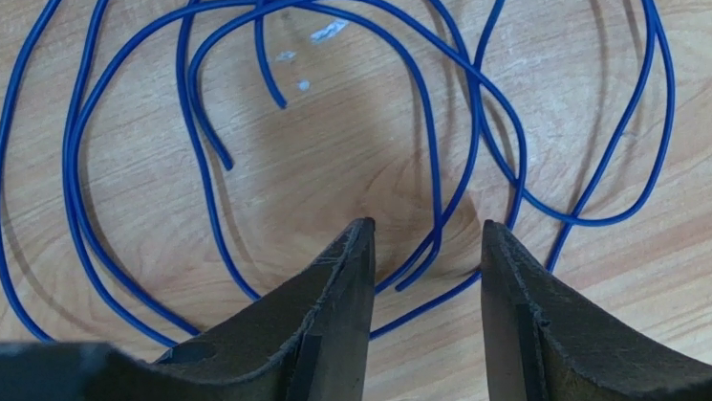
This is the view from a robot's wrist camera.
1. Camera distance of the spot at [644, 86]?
The range from the camera to the spot at [644, 86] is 14.8 centimetres.
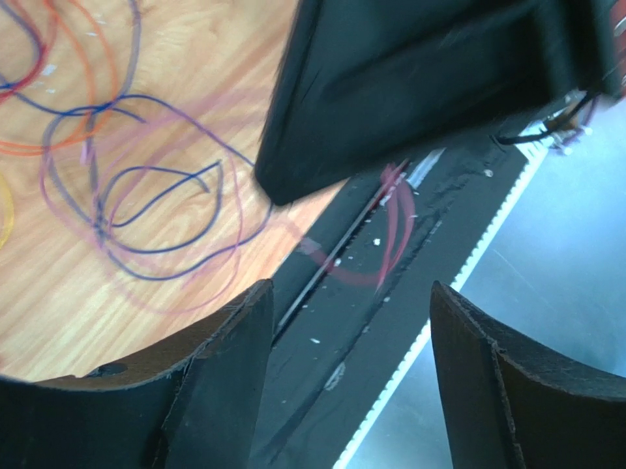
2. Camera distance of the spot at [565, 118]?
The range from the camera to the spot at [565, 118] is 47.5 centimetres.
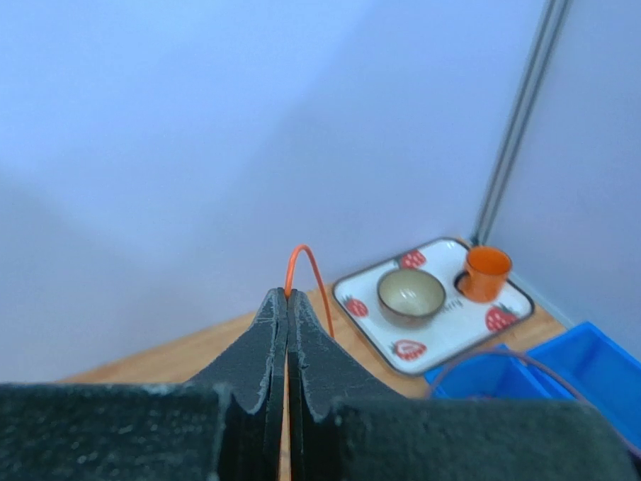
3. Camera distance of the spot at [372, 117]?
The range from the camera to the spot at [372, 117] is 79.0 centimetres.
